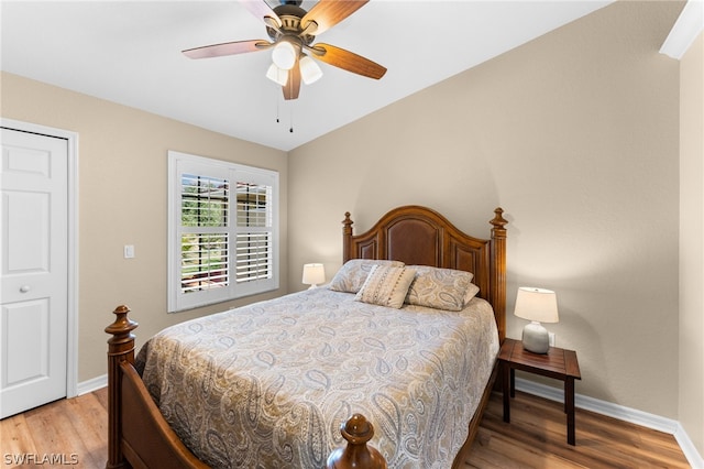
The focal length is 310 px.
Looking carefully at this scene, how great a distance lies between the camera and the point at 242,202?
3.69 metres

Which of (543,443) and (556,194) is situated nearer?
(543,443)

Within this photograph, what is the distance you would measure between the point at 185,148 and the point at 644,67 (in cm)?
390

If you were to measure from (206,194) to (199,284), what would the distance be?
3.18 ft

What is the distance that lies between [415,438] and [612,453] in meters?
1.71

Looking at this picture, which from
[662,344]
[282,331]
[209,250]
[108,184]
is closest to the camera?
[282,331]

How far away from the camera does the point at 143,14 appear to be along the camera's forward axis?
188cm

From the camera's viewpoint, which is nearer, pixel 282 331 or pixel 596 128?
pixel 282 331

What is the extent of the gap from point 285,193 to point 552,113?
10.2ft

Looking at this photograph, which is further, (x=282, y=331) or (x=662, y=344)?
(x=662, y=344)

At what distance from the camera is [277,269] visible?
4.12 metres

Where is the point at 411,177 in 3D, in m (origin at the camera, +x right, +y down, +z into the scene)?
(0.63, -0.60, 3.22)

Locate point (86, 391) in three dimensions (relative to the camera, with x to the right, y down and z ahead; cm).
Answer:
(-219, 129, 253)

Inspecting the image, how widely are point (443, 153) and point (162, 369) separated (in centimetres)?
280

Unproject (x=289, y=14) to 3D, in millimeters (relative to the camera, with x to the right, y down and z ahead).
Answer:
(-327, -1154, 1611)

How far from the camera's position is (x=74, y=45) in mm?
2037

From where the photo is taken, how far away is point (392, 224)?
10.6ft

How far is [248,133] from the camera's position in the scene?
3.54 meters

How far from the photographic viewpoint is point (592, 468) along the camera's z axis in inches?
69.6

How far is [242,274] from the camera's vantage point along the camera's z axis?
145 inches

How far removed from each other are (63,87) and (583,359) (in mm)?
4554

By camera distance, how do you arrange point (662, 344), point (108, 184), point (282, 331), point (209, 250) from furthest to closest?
point (209, 250) → point (108, 184) → point (662, 344) → point (282, 331)

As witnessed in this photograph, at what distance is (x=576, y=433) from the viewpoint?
6.82 feet
